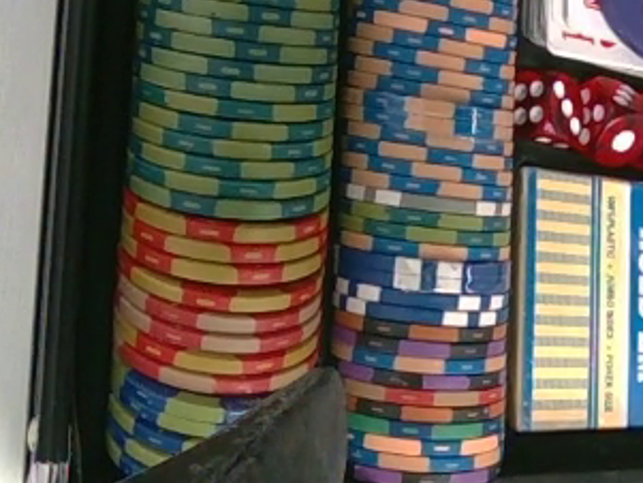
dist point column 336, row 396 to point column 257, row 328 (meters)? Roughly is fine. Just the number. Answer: 0.04
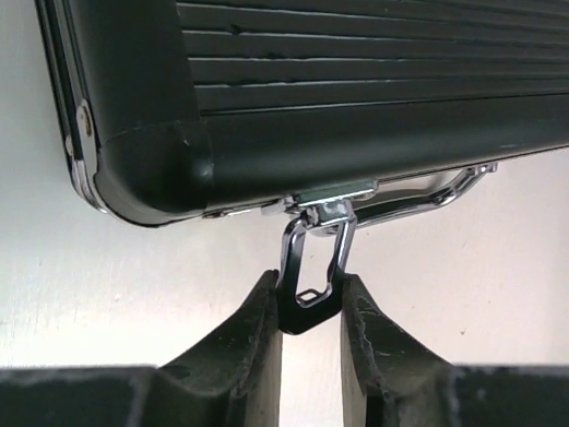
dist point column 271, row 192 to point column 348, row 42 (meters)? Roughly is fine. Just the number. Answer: 0.05
